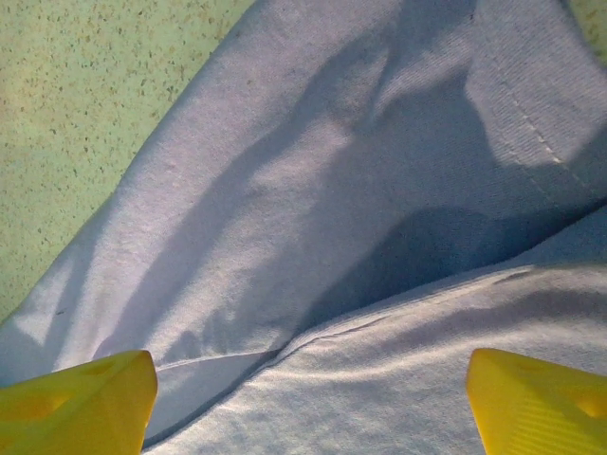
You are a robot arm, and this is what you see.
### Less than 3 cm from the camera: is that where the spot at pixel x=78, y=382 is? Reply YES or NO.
NO

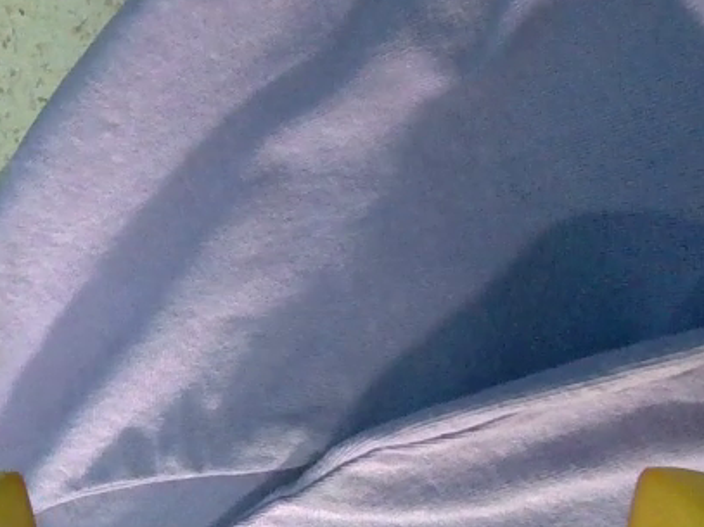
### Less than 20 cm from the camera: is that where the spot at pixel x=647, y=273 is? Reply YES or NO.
YES

